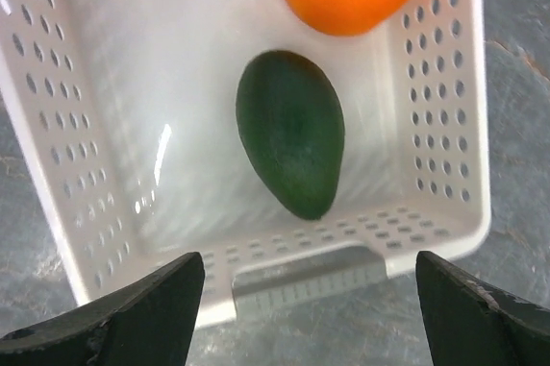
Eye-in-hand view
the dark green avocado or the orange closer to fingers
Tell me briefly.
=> Nearer: the dark green avocado
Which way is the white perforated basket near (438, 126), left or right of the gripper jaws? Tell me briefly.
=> The white perforated basket? right.
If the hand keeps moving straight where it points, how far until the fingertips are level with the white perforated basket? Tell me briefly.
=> About 10.1 cm, forward only.
